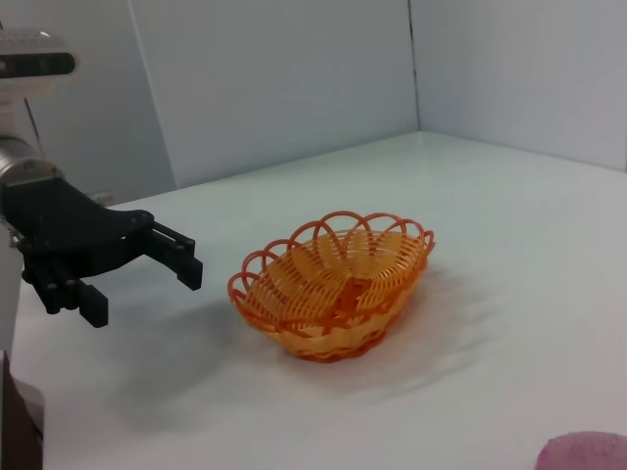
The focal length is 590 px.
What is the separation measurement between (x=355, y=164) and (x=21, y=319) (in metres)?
0.47

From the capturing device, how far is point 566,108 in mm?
663

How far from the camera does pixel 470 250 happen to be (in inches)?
19.69

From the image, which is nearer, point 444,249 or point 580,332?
point 580,332

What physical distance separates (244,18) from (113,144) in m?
0.33

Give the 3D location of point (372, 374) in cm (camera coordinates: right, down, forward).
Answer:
(3.2, 8.3, 35.5)

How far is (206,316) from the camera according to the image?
1.519 feet

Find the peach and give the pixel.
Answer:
(586, 450)

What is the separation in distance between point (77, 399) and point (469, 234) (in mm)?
341

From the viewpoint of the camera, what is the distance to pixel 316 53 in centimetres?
86.3

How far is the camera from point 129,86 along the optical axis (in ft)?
3.16

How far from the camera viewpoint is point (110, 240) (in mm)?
391

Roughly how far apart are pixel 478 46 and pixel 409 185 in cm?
22.2

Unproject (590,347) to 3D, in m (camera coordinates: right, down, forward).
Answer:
(0.157, 0.064, 0.348)

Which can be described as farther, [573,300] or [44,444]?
[573,300]

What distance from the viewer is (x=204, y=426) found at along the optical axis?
335mm

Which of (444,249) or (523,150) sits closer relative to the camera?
(444,249)

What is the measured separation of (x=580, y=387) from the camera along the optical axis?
0.32 m
